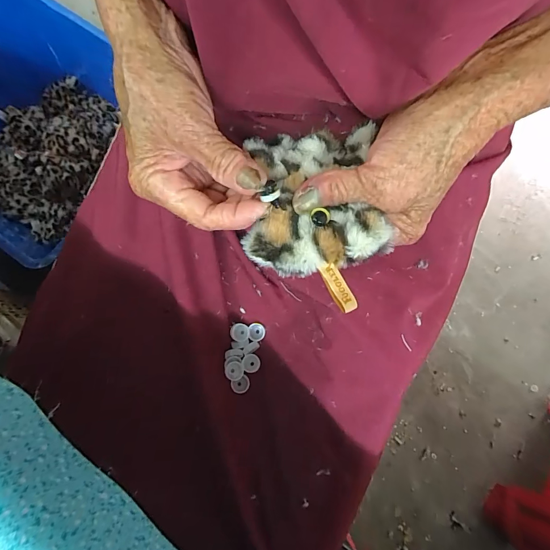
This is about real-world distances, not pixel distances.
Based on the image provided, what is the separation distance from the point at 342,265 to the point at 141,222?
0.193 m

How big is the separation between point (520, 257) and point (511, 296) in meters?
0.121

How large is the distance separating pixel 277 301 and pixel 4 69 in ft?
3.530

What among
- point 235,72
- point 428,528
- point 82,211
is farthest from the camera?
point 428,528

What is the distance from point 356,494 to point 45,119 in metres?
1.156

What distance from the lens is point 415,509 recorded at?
772mm

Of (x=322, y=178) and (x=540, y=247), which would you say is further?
(x=540, y=247)

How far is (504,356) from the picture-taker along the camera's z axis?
0.912 meters

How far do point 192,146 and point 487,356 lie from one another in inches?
38.94

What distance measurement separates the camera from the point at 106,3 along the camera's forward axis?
189mm

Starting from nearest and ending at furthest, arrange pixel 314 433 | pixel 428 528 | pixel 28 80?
pixel 314 433, pixel 428 528, pixel 28 80

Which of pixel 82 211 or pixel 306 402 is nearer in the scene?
pixel 306 402

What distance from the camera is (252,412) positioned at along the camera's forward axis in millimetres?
301

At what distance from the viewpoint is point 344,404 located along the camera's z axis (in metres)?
0.263

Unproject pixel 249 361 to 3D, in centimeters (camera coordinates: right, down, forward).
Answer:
(-2.4, 8.0, 31.1)

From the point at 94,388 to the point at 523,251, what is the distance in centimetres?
113.5

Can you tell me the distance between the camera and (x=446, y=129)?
0.169 m

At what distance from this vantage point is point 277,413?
29.6 cm

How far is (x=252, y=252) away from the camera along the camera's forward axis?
8.70 inches

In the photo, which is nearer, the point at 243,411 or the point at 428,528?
the point at 243,411

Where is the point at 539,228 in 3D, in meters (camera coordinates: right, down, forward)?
(0.781, -0.137, 1.005)

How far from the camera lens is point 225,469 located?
0.283 meters

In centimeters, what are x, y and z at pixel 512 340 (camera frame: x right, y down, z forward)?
(64.1, 17.6, 91.6)
